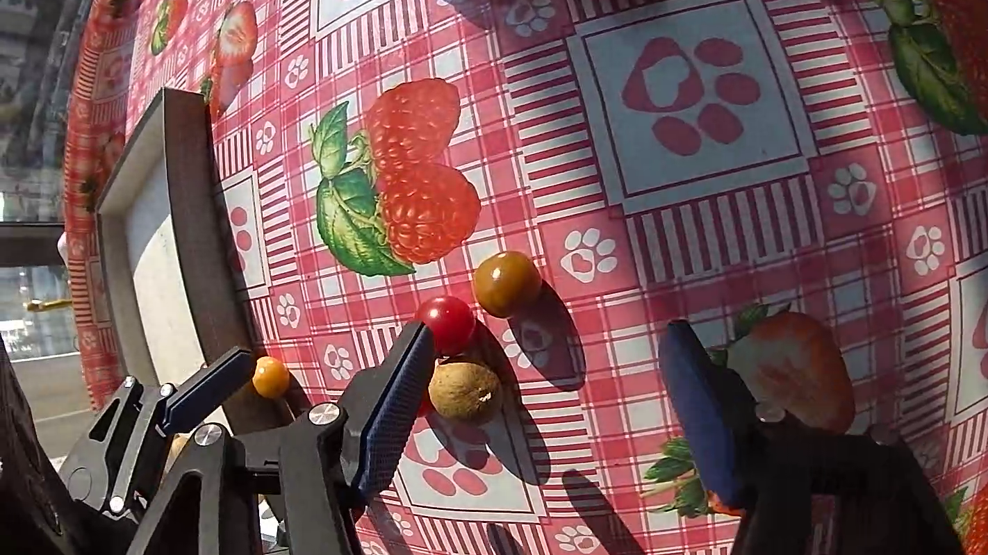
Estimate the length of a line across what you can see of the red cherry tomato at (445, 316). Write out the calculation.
True size ≈ 2.1 cm
Edges: (435, 297), (464, 349)
Size in pixels = √((464 - 435)² + (349 - 297)²) = 60 px
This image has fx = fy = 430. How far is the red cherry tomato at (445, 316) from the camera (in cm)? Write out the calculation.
Depth = focal length × true size / size in pixels = 430 × 2.1 / 60 = 15.1 cm
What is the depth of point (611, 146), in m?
0.141
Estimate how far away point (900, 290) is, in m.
0.111
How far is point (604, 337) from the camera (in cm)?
14.1
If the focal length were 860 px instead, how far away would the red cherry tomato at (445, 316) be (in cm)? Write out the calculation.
Depth = focal length × true size / size in pixels = 860 × 2.1 / 60 = 30.1 cm
